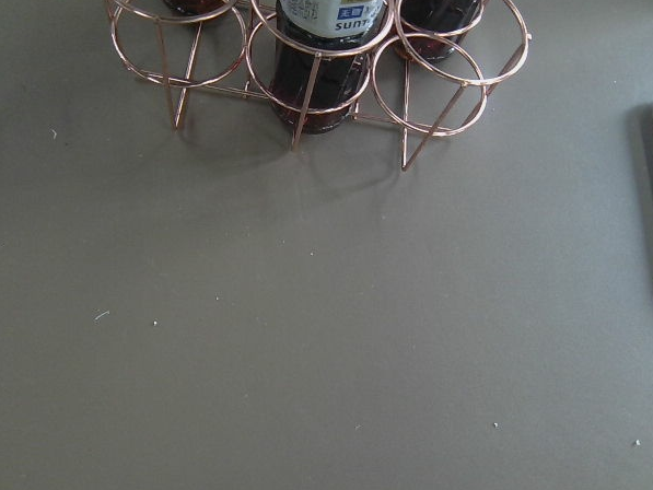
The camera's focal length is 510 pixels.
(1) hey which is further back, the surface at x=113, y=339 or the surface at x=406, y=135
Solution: the surface at x=406, y=135
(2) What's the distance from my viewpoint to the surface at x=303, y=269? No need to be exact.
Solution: approximately 0.37 m
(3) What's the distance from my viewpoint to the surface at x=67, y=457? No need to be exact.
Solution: approximately 0.30 m
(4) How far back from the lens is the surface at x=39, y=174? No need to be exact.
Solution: approximately 0.35 m
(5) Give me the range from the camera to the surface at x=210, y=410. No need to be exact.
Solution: approximately 0.32 m
